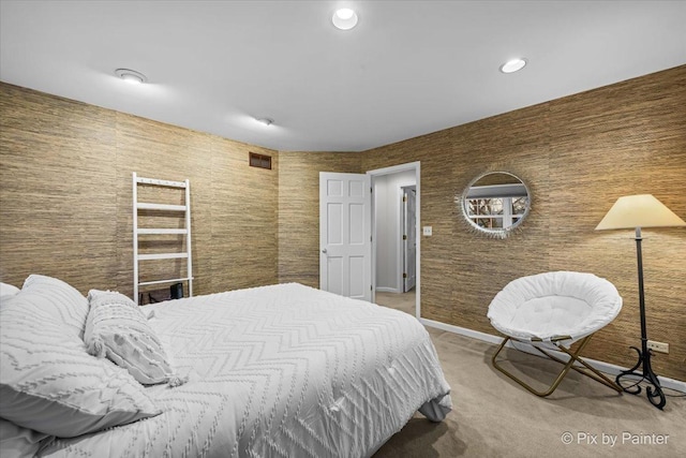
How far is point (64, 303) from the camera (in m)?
1.271
